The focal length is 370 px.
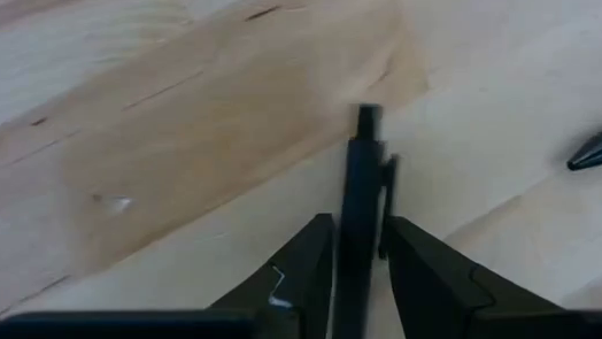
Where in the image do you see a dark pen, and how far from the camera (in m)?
(355, 226), 0.100 m

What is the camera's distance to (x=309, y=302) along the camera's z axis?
0.06 m

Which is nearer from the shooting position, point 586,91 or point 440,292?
point 440,292

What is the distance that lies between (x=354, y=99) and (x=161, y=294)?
7.2 centimetres

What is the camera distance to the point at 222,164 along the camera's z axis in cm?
9.4

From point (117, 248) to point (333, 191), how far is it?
0.06 m

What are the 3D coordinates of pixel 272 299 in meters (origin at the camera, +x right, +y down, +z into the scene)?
(-0.004, 0.021, 0.061)

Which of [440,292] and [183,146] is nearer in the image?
[440,292]

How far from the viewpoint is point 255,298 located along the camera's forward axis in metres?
0.06

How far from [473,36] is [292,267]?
7.3cm

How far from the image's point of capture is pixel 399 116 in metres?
0.10

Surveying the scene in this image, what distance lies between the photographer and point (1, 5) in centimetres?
8.2

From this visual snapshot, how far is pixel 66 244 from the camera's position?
9.5 centimetres

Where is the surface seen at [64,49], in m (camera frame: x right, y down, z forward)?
(-0.052, -0.026, 0.085)

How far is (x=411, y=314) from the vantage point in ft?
0.27

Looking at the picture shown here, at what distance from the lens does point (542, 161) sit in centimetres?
10.2

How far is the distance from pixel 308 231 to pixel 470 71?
5.9 centimetres
